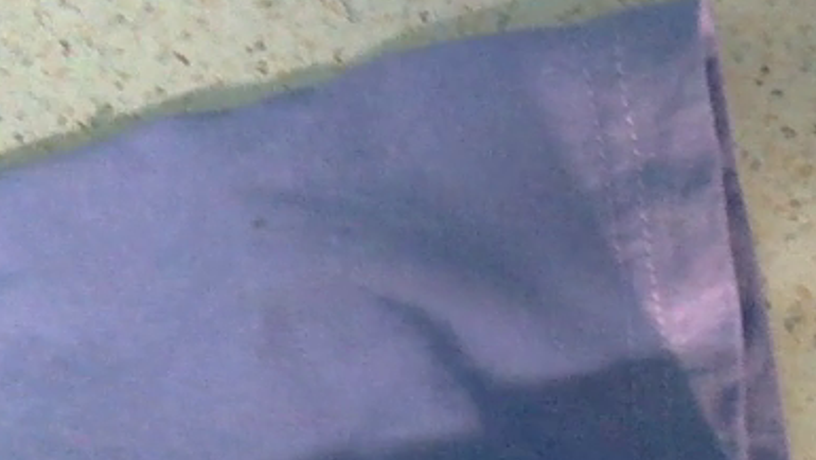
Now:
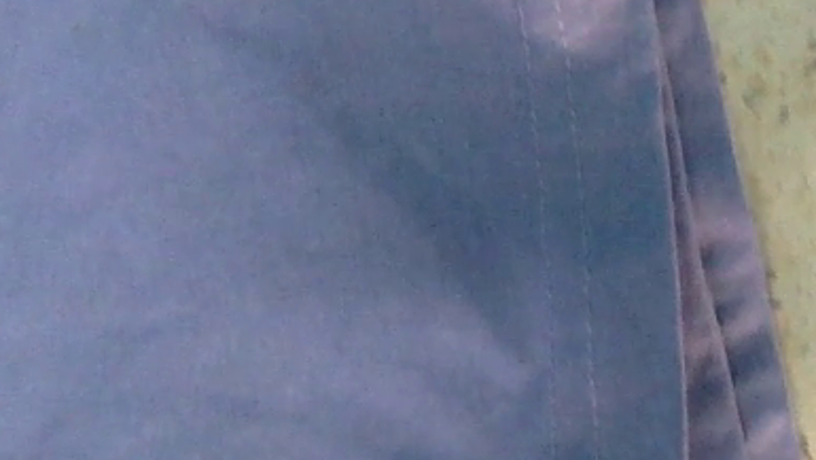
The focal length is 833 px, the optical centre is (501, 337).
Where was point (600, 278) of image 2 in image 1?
out of view
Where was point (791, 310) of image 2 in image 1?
out of view
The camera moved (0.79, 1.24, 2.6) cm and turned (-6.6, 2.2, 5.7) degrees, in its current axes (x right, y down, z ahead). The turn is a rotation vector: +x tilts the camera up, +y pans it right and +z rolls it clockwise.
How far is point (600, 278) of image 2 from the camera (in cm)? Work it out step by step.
In image 1: out of view, so can't triangulate
Depth ≈ 14.0 cm
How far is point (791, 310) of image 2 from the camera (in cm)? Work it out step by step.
In image 1: out of view, so can't triangulate
Depth ≈ 13.7 cm
